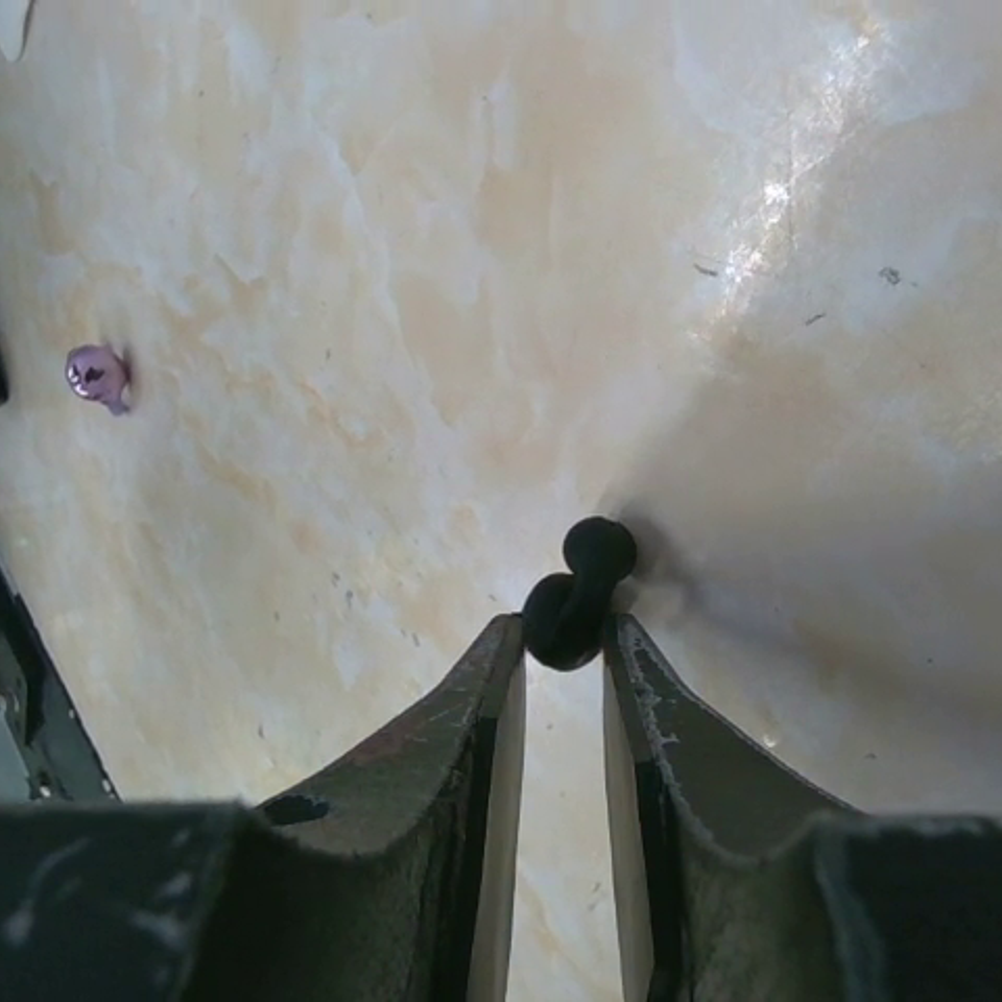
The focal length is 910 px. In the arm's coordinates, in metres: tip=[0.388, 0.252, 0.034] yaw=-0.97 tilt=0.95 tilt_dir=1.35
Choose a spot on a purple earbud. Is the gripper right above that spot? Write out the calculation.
Purple earbud: pixel (92, 364)
Spot straight below the gripper: (565, 631)
Offset right in the image ≈ -0.228 m
Offset up in the image ≈ 0.030 m
Image right, in the arm's axes = (cos(yaw), sin(yaw)) = (cos(-0.97), sin(-0.97)) = (0.565, -0.825)
Image up, in the arm's axes = (-sin(yaw), cos(yaw)) = (0.825, 0.565)
Move = offset right × image right + offset up × image up = -0.228 × (0.565, -0.825) + 0.030 × (0.825, 0.565) = (-0.104, 0.205) m
Target = tip + move = (0.388, 0.252) + (-0.104, 0.205) = (0.284, 0.457) m
Length of the move = √((-0.104)² + 0.205²) = 0.230 m
Lined up (within 0.02 m)? 0.230 ≥ 0.02, so no
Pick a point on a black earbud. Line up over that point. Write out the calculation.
Black earbud: pixel (566, 606)
Spot straight below the gripper: (565, 631)
Offset right in the image ≈ 0.001 m
Offset up in the image ≈ 0.004 m
Image right, in the arm's axes = (cos(yaw), sin(yaw)) = (cos(-0.97), sin(-0.97)) = (0.565, -0.825)
Image up, in the arm's axes = (-sin(yaw), cos(yaw)) = (0.825, 0.565)
Move = offset right × image right + offset up × image up = 0.001 × (0.565, -0.825) + 0.004 × (0.825, 0.565) = (0.004, 0.001) m
Target = tip + move = (0.388, 0.252) + (0.004, 0.001) = (0.392, 0.253) m
Length of the move = √(0.004² + 0.001²) = 0.004 m
Lined up already (within 0.02 m)? 0.004 < 0.02, so yes
